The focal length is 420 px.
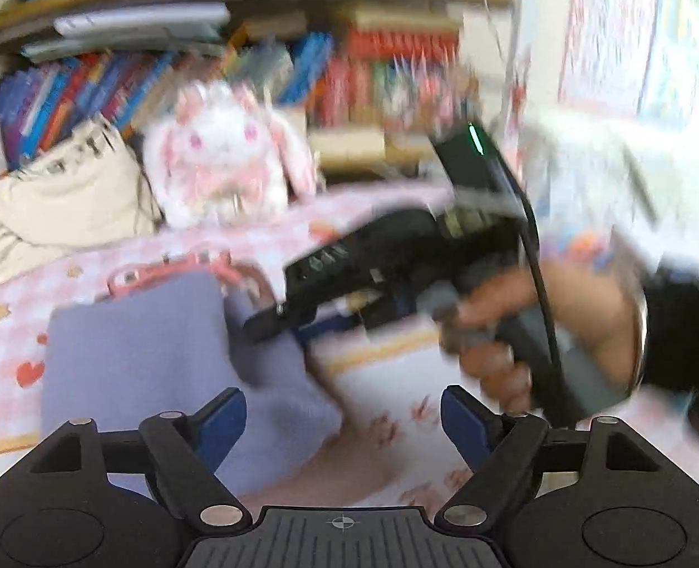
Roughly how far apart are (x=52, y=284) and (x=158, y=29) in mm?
333

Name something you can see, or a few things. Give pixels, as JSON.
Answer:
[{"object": "lavender cloth", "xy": [143, 355]}]

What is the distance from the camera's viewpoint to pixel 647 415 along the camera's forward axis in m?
0.275

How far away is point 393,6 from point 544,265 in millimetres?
554

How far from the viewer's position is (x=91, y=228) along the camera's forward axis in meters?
0.437

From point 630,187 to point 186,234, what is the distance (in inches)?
41.18

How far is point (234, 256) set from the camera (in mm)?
440

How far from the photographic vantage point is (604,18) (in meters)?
0.880

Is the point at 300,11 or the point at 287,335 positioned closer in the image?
the point at 287,335

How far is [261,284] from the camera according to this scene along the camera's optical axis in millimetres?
402

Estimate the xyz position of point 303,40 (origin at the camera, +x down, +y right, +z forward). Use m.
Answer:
(-0.372, -0.069, 0.556)

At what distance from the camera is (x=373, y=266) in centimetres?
21.2

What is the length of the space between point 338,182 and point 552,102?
81.4cm

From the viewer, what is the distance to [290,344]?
265 mm

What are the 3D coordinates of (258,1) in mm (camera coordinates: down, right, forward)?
(-437, -138, 524)

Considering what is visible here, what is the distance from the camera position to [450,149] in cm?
21.4

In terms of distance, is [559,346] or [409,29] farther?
[409,29]

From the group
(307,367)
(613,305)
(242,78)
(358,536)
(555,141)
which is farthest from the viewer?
(555,141)
